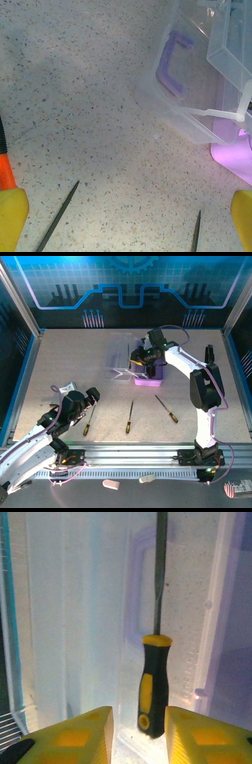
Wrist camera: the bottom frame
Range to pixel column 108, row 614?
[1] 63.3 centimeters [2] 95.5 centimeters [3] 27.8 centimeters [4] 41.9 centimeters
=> 3
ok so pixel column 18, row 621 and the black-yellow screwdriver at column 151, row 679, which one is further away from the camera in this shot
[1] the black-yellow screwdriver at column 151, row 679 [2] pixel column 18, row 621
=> 2
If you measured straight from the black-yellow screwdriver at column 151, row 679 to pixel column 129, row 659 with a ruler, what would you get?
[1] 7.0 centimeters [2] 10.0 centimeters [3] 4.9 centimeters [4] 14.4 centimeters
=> 4
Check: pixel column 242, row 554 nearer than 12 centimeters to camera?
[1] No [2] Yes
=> 1
